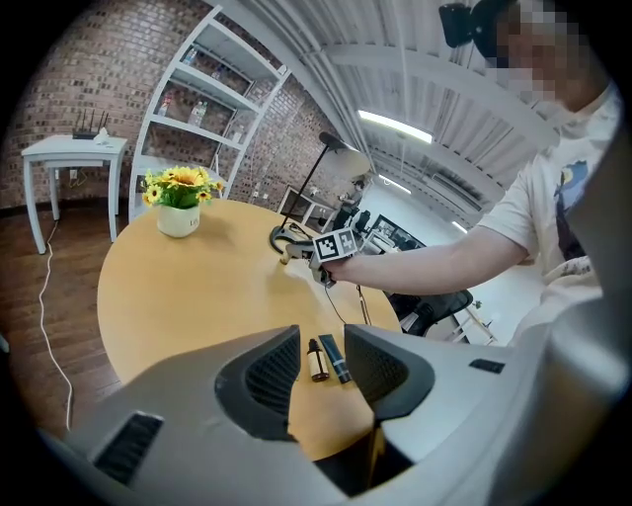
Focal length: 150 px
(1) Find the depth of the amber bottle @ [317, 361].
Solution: Around 0.8 ft
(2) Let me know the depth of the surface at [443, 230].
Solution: Around 14.0 ft
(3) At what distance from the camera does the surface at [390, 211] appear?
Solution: Around 16.6 ft
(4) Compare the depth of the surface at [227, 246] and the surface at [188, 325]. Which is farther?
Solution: The surface at [227, 246]
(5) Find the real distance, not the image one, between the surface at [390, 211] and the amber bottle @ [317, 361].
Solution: Around 18.7 ft
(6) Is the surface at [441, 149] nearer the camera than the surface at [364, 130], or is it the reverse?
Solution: The surface at [441, 149]
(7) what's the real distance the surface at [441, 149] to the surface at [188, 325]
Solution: Around 12.2 ft
